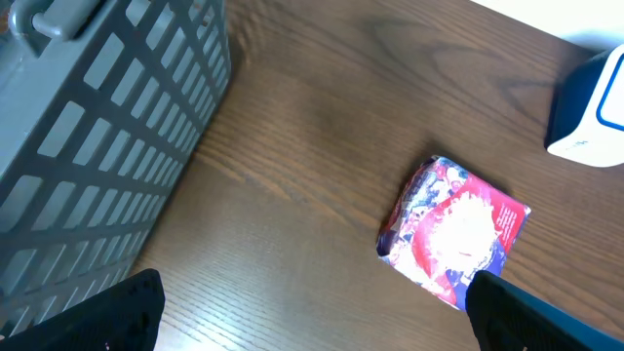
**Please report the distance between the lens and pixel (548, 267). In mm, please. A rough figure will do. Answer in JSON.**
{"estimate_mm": 389}

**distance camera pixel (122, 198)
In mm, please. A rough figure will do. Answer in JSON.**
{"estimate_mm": 222}

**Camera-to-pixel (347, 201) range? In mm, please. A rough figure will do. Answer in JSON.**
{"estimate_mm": 384}

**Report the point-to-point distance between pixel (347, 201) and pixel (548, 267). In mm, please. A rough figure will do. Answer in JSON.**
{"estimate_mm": 264}

